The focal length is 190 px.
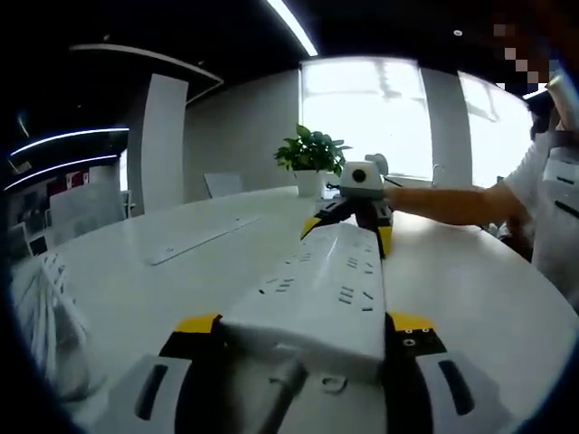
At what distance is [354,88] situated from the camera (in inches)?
76.99

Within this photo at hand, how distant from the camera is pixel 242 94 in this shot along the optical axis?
236.7cm

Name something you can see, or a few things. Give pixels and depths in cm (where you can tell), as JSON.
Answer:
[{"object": "round white table", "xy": [136, 289]}, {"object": "potted plant", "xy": [310, 158], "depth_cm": 86.8}, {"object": "flat white cover strip", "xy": [204, 240], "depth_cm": 29.4}, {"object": "long white power strip", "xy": [327, 280], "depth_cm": 11.5}]

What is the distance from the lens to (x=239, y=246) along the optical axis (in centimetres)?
26.6

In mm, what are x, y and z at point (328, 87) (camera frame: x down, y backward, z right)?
(-1898, -2063, 411)

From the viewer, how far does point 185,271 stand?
0.185 metres

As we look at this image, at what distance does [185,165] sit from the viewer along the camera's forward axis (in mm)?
2988

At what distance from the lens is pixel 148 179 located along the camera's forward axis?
184.2 centimetres

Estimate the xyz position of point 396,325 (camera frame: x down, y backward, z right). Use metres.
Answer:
(0.050, -0.079, 0.050)

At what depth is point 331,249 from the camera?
6.57 inches

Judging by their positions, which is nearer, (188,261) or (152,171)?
(188,261)

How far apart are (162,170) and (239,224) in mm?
2482

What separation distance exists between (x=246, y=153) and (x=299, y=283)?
2.805 metres

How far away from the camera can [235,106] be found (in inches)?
96.26

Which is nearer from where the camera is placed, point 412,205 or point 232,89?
point 412,205

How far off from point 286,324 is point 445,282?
0.176 metres

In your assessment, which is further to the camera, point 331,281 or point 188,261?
point 188,261

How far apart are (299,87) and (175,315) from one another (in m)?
2.832
